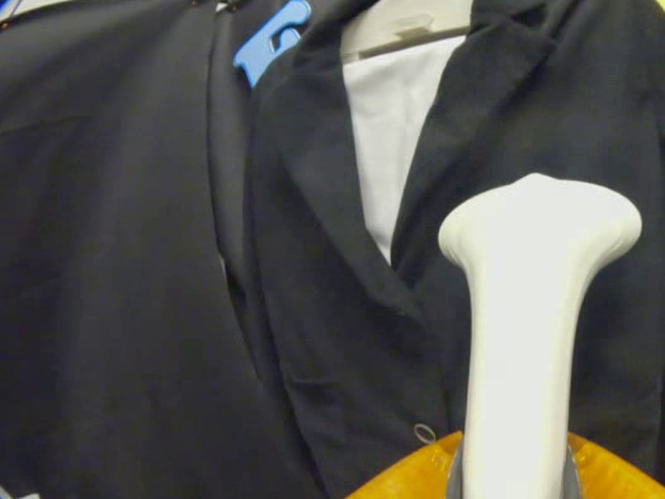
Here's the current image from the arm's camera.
[INFO] the black jacket near x=592, y=116 observed depth: 0.216 m
[INFO] camera depth of the white garment steamer near x=526, y=370: 0.107 m
[INFO] distance the black jacket near x=592, y=116 to the spot at pixel x=500, y=88: 0.066 m
[INFO] camera depth of the spot at pixel x=274, y=192: 0.372 m
[INFO] range to the spot at pixel x=608, y=19: 0.212 m
[INFO] viewer distance to the spot at pixel x=650, y=127: 0.200 m
[INFO] lens-to-spot at pixel x=338, y=266 distance: 0.326 m
[INFO] the spot at pixel x=500, y=88 observed depth: 0.239 m
